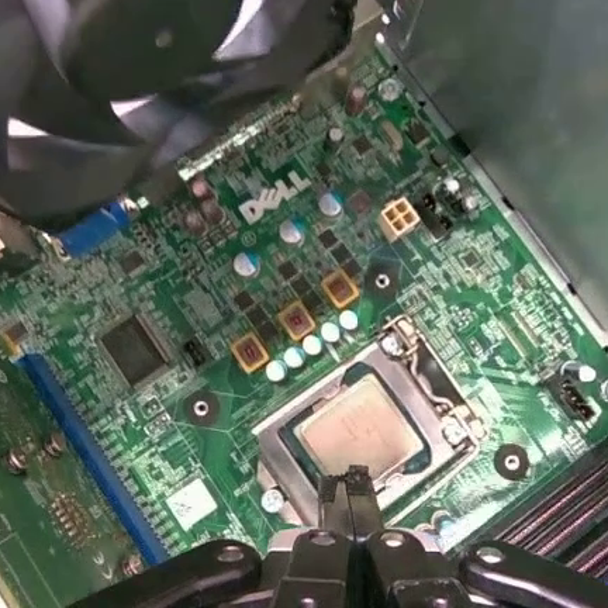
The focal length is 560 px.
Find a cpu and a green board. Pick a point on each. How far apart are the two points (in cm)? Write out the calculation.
Cpu: at (355, 432), depth ~ 18.2 cm
Green board: at (483, 272), depth ~ 19.7 cm
Gap across the image ~ 7.0 cm
Depth gap = 19.7 - 18.2 = 1.5 cm
Distance = sqrt(gap across the image**2 + depth gap**2) = sqrt(7.0**2 + 1.5**2) = 7.2 cm
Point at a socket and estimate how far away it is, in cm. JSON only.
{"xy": [269, 448], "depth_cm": 18.1}
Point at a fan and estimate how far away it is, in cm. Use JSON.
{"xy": [144, 30], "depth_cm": 9.7}
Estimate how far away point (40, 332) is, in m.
0.188
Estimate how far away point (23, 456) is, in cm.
13.9
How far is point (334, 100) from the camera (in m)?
0.200
